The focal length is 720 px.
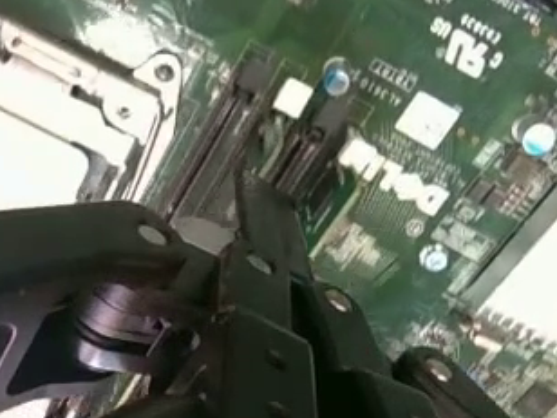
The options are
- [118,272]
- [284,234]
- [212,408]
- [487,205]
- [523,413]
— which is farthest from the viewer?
[523,413]

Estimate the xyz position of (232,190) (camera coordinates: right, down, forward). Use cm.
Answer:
(-1.3, -0.5, 20.0)

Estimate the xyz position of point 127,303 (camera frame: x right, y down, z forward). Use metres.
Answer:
(-0.024, 0.015, 0.112)

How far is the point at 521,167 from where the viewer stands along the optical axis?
0.201 m

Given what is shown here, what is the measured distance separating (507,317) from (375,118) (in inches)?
2.81

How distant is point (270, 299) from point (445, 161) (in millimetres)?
98

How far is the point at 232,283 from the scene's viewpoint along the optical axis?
0.380 ft

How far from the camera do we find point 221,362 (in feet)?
0.299

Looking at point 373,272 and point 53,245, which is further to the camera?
point 373,272

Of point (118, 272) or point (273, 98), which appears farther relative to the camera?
point (273, 98)

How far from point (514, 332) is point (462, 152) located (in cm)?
6.3

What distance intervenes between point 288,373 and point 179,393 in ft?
0.055

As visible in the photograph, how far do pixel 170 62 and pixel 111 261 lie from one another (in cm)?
9.0

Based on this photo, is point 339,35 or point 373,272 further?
point 373,272

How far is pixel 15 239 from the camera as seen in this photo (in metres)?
0.097

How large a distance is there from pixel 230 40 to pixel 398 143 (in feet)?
0.173

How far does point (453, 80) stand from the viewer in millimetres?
190

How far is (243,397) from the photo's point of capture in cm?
8.4

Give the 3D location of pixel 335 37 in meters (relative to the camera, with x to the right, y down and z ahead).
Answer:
(0.014, -0.043, 0.184)

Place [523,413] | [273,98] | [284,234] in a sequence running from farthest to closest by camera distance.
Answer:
[523,413] → [273,98] → [284,234]

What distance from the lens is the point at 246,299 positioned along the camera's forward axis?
0.372 feet

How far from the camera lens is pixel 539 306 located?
210 mm

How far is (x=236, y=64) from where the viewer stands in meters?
0.186
